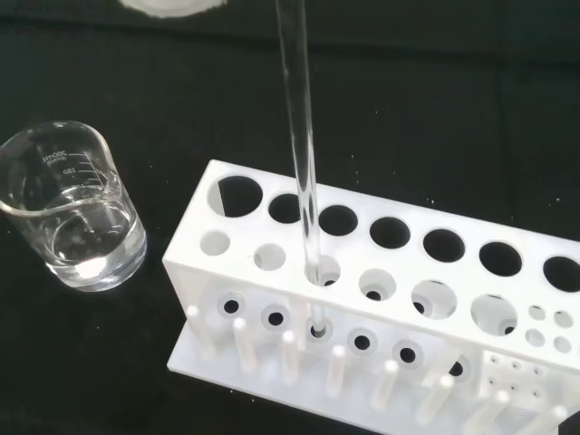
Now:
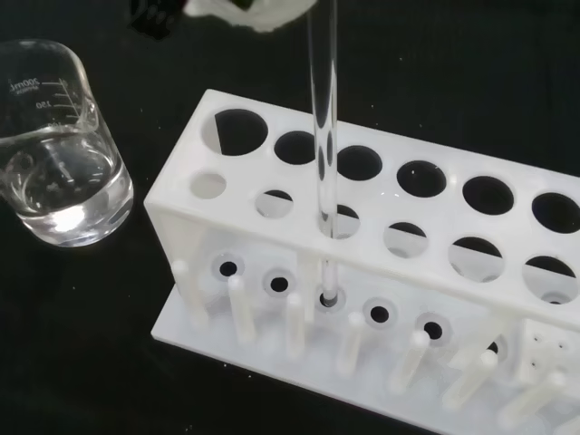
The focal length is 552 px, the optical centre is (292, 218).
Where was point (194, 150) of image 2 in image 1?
[202, 214]
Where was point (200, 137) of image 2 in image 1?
[207, 202]
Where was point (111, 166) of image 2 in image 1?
[129, 220]
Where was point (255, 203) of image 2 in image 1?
[254, 257]
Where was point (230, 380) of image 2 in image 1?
[236, 403]
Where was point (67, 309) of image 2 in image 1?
[93, 346]
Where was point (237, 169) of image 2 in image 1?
[239, 228]
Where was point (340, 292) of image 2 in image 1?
[328, 324]
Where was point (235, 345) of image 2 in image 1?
[239, 373]
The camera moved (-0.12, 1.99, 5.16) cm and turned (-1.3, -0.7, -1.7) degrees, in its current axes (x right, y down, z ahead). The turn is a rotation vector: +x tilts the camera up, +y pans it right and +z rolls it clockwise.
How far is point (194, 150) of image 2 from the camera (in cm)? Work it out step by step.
Match in image 1: (202, 214)
Lens distortion: small
Without the rotation = (202, 214) rotated by (1.3, 0.7, 1.7) degrees = (209, 199)
Parallax in y = 199 - 150 = 49 px
Pixels from centre = 199 - 218 = -19 px
Depth = (focal length * move down - pixels from centre * move ahead) / parallax = (552 * 1.99 - (-19) * 5.16) / 49 = (1098.48 - (-98.04)) / 49 = 1196.52 / 49 = 24.4 cm
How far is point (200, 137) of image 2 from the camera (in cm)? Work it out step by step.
Match in image 1: (207, 202)
Lens distortion: small
Without the rotation = (207, 202) rotated by (1.3, 0.7, 1.7) degrees = (215, 187)
Parallax in y = 187 - 137 = 50 px
Pixels from centre = 187 - 218 = -31 px
Depth = (focal length * move down - pixels from centre * move ahead) / parallax = (552 * 1.99 - (-31) * 5.16) / 50 = (1098.48 - (-159.96)) / 50 = 1258.44 / 50 = 25.2 cm
